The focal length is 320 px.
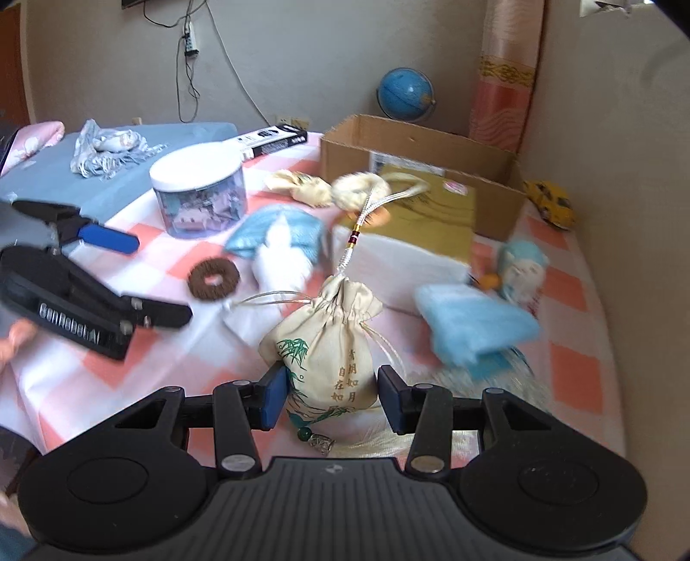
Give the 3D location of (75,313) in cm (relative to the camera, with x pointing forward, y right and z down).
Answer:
(10.8, -11.4, 0.8)

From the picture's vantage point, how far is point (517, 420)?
0.243 ft

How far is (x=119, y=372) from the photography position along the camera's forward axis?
0.609 ft

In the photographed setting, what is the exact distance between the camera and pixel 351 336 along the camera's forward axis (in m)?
0.129

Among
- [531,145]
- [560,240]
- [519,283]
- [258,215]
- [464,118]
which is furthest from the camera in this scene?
[464,118]

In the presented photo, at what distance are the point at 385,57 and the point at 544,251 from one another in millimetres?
1126

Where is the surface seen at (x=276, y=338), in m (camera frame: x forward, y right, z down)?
(0.131, -0.024, 0.018)

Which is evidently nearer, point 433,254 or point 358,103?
point 433,254

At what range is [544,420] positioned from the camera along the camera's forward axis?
66 millimetres

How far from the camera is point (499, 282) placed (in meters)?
0.252

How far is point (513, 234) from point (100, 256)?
468 mm

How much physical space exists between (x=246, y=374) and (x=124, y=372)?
0.299 ft

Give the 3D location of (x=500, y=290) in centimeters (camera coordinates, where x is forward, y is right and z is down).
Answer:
(25.3, 14.4, -0.5)

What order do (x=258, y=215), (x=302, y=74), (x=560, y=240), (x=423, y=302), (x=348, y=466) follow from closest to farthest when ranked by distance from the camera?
(x=348, y=466) < (x=423, y=302) < (x=258, y=215) < (x=560, y=240) < (x=302, y=74)

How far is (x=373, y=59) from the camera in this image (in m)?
1.023

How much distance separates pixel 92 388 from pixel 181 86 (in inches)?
69.80

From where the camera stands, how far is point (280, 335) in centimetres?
13.1

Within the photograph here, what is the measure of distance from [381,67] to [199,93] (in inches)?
37.61

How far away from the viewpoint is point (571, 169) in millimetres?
388

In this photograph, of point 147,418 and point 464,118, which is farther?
point 464,118

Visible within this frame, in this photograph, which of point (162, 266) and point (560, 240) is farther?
point (560, 240)

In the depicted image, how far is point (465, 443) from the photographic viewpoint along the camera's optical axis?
157mm

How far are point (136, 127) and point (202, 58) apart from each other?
0.629 meters
